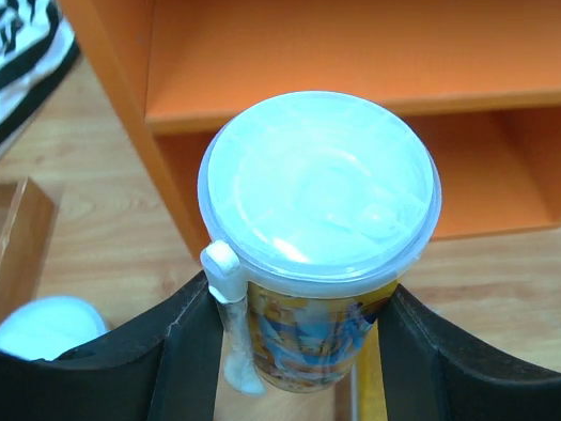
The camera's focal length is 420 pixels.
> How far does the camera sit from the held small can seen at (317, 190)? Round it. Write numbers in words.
Eleven centimetres
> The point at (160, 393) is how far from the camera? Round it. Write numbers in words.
Eight centimetres
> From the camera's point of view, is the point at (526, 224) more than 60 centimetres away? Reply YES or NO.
NO
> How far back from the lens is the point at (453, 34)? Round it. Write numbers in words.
Twenty-five centimetres
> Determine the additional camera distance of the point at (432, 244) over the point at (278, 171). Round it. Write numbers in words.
Twenty-seven centimetres
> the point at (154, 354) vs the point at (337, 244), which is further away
The point at (337, 244)
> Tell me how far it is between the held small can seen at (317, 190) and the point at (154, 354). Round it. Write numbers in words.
Five centimetres
